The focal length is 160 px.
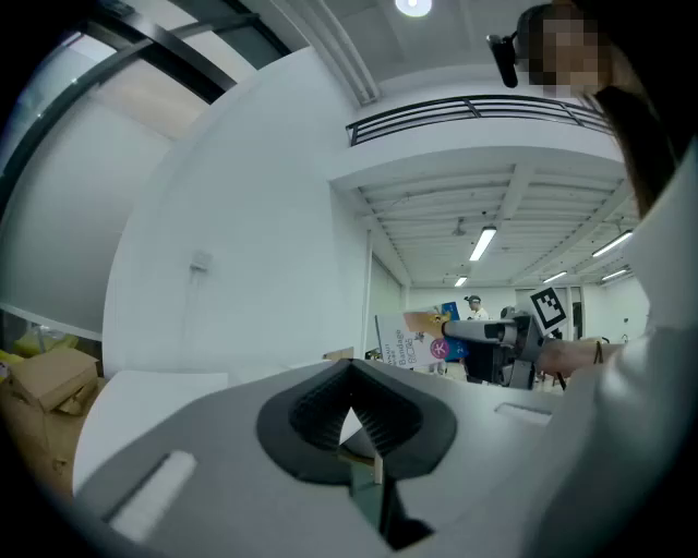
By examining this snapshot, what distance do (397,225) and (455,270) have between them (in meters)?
2.948

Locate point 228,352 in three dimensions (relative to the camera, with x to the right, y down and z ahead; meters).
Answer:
(-0.618, 0.382, 0.694)

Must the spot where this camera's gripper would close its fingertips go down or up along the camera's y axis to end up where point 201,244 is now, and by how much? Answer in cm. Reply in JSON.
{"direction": "up", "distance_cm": 21.1}

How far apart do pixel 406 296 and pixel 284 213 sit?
537.2 cm

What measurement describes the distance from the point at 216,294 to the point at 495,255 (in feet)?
16.113

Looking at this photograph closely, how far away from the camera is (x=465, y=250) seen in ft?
10.625

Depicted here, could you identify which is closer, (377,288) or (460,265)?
(377,288)

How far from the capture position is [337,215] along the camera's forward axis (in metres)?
1.740

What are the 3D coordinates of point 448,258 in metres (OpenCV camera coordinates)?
(2.542, -0.499, 3.804)

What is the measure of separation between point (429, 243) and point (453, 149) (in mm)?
2387

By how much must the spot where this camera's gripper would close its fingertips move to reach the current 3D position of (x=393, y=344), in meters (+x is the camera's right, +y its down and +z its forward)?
(0.061, 0.050, 0.131)

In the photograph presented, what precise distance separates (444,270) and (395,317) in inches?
204.73

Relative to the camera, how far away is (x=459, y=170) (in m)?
1.471

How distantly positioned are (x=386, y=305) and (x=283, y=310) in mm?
3544

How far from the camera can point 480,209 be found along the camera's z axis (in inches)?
77.37

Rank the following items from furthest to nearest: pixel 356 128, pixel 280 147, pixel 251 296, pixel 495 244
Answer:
pixel 495 244 > pixel 356 128 > pixel 280 147 > pixel 251 296

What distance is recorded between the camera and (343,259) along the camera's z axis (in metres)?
1.814

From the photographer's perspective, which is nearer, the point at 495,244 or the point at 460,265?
the point at 495,244

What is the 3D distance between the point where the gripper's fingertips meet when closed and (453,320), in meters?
0.182

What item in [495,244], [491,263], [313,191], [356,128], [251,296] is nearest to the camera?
[251,296]

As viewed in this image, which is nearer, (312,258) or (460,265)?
(312,258)

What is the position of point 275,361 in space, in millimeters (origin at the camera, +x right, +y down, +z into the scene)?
(-478, 542, 955)

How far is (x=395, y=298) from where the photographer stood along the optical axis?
5157 millimetres

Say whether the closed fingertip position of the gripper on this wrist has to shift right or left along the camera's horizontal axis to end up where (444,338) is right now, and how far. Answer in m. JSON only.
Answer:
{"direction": "right", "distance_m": 0.135}

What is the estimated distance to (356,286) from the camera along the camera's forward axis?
2111 millimetres

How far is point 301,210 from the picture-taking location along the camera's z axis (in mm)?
1235

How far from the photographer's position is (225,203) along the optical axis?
27.50 inches
